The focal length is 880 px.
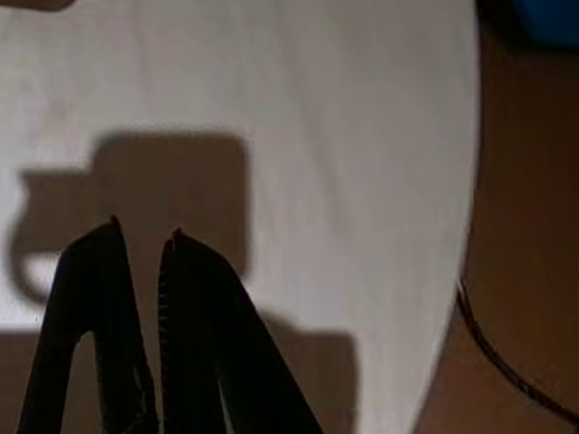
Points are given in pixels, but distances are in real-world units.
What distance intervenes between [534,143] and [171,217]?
417 millimetres

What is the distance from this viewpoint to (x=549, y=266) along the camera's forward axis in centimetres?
63.1

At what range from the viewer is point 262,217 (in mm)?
285

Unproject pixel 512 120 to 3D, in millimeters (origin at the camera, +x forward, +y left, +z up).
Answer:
(642, -141, 62)

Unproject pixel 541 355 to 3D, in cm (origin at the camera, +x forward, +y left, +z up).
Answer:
(61.9, -15.7, -9.2)

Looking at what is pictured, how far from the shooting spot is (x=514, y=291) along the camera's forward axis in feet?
2.047

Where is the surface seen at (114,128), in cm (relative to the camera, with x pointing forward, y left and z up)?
(27.7, 5.6, 2.8)

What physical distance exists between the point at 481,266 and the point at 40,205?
412 mm

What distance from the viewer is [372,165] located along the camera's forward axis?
11.76 inches

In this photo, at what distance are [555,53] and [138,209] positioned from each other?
0.443 m

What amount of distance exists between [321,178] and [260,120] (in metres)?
0.027

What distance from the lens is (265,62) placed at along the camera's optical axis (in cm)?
29.5

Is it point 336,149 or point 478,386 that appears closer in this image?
point 336,149

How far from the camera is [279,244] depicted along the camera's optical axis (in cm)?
28.5

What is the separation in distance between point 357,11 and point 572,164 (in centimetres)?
37.6

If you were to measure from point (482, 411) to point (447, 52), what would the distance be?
343mm

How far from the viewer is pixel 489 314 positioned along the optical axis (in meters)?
0.618

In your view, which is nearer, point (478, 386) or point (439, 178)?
point (439, 178)

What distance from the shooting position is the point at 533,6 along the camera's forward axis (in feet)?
1.907

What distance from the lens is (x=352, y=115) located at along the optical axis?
0.300 meters
